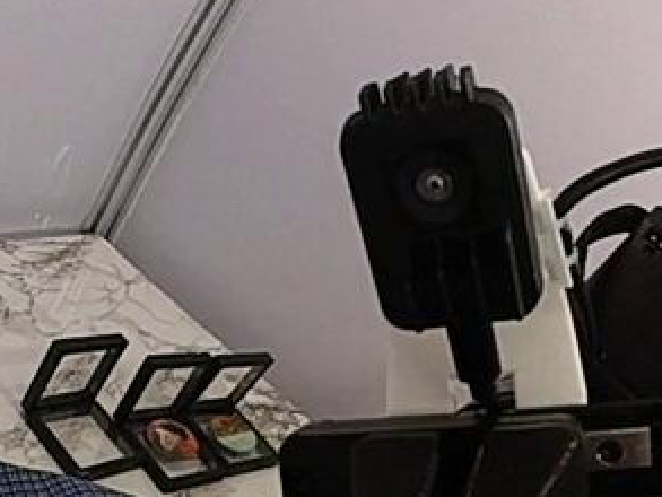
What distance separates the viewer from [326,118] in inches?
31.20

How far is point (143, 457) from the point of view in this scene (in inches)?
21.79

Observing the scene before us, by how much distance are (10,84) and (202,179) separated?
10.33 inches

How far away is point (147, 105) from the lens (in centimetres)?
85.4

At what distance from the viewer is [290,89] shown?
811 millimetres

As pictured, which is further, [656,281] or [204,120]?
[204,120]

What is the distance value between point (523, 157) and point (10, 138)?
2.178ft

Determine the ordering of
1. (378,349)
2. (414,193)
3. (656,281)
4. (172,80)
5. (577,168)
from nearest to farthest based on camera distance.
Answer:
(414,193)
(656,281)
(577,168)
(378,349)
(172,80)

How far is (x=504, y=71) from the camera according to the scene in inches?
27.90

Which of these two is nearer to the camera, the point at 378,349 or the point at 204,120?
the point at 378,349

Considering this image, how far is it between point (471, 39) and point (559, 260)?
0.588 m

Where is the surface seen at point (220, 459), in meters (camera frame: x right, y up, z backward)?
(-0.092, -0.172, -0.604)

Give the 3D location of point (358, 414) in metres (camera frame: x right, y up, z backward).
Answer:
(0.028, -0.174, -0.789)

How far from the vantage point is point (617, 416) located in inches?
6.60

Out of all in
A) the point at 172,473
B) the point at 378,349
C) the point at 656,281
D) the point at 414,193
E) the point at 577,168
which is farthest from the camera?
the point at 378,349

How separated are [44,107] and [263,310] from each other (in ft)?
1.052

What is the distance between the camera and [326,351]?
0.804 meters

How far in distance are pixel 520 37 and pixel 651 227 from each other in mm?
512

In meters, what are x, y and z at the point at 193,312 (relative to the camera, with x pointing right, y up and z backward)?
(-0.160, -0.074, -0.875)

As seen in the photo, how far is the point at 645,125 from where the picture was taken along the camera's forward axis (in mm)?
654

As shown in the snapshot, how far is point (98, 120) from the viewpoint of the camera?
31.54 inches

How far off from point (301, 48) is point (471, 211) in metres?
0.684
